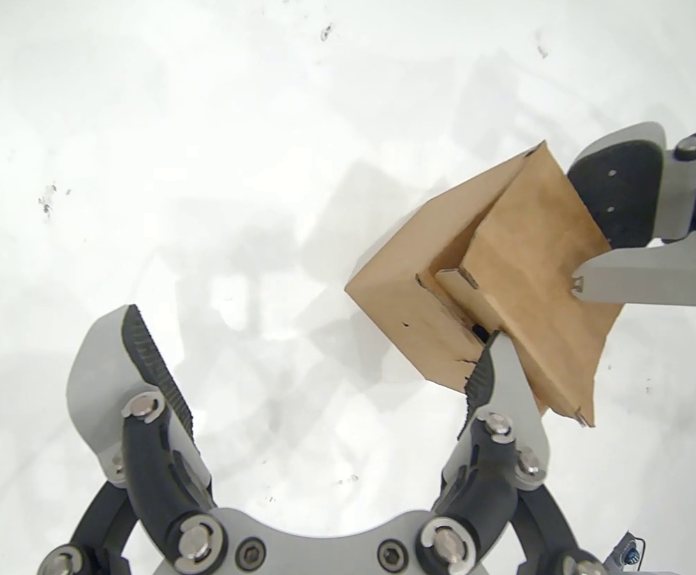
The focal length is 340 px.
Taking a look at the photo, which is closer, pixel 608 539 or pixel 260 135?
pixel 260 135

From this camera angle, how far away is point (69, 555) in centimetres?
5.7

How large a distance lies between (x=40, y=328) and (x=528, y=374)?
217 mm

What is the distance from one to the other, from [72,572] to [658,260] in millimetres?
188

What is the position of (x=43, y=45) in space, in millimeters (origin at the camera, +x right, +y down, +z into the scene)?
(-150, -121, 152)

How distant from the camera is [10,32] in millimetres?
147

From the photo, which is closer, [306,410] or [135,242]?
[135,242]

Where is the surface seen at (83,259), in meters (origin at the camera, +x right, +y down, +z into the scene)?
(-0.131, -0.015, 0.154)

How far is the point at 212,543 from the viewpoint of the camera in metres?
0.052

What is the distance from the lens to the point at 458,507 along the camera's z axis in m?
0.064

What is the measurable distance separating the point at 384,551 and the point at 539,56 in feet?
1.030

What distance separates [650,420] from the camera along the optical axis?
11.02 inches

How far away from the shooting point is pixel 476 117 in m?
0.231

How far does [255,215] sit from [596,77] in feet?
0.923

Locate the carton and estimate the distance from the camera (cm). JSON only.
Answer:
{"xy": [445, 272], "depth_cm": 11.9}

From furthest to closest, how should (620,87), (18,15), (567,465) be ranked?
(620,87)
(567,465)
(18,15)

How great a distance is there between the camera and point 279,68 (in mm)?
190

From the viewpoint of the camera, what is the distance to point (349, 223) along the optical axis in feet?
0.654
